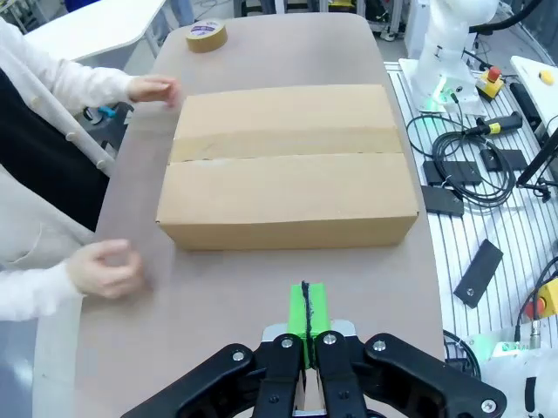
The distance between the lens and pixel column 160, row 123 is 0.638 m.
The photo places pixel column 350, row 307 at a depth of 0.437 m.
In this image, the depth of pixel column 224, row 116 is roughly 0.484 m.
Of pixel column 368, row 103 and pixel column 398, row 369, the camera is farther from pixel column 368, row 103.
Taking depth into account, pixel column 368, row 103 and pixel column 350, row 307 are 0.318 m apart.
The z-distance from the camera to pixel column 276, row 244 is 0.466 m.
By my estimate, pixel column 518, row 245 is 0.586 m from the camera.
